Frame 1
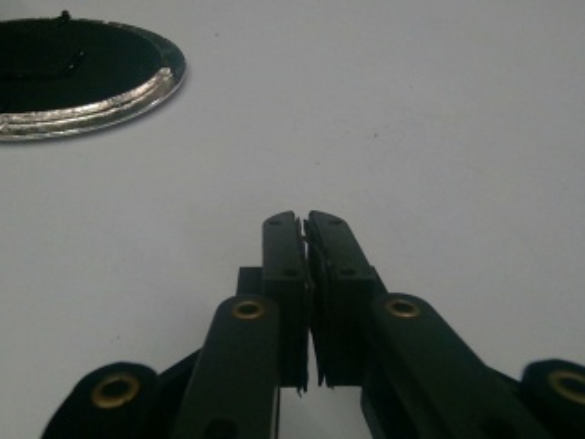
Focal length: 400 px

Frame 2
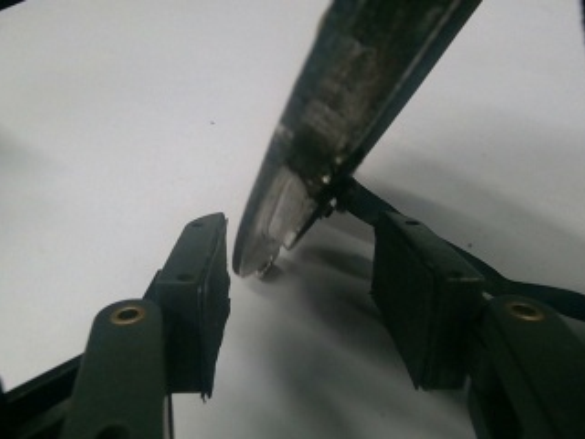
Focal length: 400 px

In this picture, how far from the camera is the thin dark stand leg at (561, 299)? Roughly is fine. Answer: 0.12 meters
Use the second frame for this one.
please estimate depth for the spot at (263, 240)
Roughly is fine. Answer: 0.10 meters
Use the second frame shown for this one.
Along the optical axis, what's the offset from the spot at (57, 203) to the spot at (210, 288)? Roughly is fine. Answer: -0.10 meters
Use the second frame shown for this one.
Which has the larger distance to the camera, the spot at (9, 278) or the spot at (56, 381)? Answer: the spot at (9, 278)
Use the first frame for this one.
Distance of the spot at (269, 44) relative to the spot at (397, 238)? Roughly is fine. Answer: 0.17 meters
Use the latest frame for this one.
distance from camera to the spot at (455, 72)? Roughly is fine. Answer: 0.22 meters
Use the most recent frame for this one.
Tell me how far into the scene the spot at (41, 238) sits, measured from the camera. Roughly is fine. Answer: 0.17 meters
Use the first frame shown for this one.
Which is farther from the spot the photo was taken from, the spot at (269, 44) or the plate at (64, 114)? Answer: the spot at (269, 44)
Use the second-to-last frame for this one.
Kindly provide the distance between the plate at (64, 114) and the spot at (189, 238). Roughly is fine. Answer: 0.10 meters
